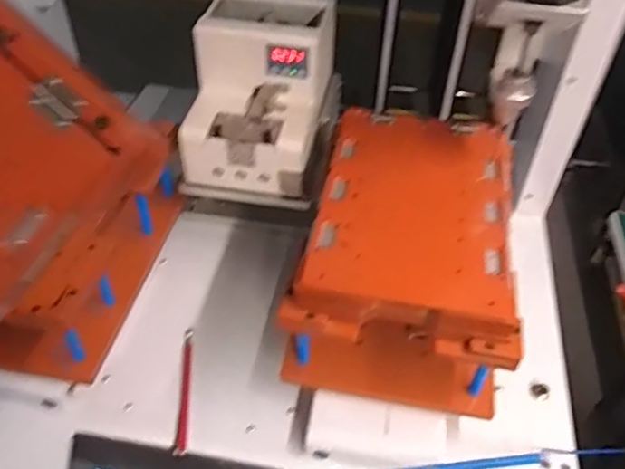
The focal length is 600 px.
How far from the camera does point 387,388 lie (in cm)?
55.3

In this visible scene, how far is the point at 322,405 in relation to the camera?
542mm

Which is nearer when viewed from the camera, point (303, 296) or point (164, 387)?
point (303, 296)

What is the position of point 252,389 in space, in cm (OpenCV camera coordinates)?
(-5.9, 15.1, 58.5)

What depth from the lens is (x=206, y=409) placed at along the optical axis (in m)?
0.56

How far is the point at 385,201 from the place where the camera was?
0.53m

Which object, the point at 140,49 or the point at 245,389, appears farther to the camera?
the point at 140,49

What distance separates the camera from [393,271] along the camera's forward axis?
47.9cm

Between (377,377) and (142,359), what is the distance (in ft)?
0.77

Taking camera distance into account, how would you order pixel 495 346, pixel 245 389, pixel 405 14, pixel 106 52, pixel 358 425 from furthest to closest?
1. pixel 106 52
2. pixel 405 14
3. pixel 245 389
4. pixel 358 425
5. pixel 495 346

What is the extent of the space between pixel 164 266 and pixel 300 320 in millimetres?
269

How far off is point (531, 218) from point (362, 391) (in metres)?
0.35

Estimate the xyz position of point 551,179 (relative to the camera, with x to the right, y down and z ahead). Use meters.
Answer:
(0.290, -0.067, 0.729)

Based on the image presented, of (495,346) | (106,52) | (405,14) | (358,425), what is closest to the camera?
(495,346)

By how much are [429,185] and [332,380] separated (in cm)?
20.0

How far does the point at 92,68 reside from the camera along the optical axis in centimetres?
193.7

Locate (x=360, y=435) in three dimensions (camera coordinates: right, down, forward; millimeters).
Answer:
(42, 176, 526)

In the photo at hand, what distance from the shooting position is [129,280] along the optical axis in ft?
1.98

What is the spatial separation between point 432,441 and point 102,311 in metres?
0.32

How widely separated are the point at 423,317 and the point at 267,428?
194mm

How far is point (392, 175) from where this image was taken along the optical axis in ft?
1.82

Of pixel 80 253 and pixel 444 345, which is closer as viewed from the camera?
pixel 444 345

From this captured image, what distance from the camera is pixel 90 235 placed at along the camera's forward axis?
1.775 feet
